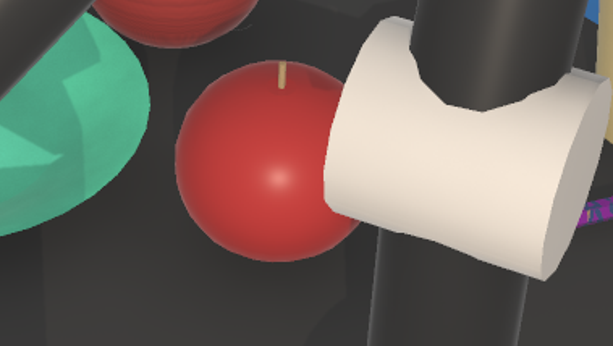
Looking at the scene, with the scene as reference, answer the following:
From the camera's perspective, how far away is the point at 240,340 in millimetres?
677

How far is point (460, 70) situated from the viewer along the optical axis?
0.50 m

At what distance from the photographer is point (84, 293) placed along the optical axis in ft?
2.26

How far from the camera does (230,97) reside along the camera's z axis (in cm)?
67.6

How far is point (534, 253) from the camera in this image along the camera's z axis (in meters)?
0.51

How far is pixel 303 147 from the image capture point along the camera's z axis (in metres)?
0.66

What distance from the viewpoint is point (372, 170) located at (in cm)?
51.2
